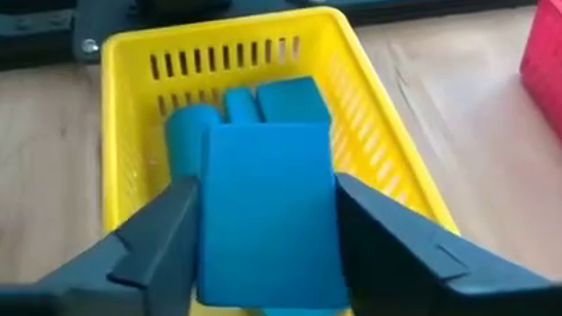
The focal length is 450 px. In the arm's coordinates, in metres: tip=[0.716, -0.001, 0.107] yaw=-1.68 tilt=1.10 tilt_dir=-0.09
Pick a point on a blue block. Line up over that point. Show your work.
Blue block: pixel (267, 198)
Where the gripper would land: (269, 192)
Gap right in the image ≈ -0.001 m
Gap up in the image ≈ -0.008 m
Image right, in the arm's axes = (cos(yaw), sin(yaw)) = (cos(-1.68), sin(-1.68)) = (-0.109, -0.994)
Image up, in the arm's axes = (-sin(yaw), cos(yaw)) = (0.994, -0.109)
Move = gap right × image right + gap up × image up = -0.001 × (-0.109, -0.994) + (-0.008) × (0.994, -0.109) = (-0.008, 0.002) m
New position = tip + move = (0.716, -0.001) + (-0.008, 0.002) = (0.708, 0.001) m
Distance to move = √((-0.008)² + 0.002²) = 0.008 m
Lined up before moving (within 0.02 m)? 0.008 < 0.02, so yes
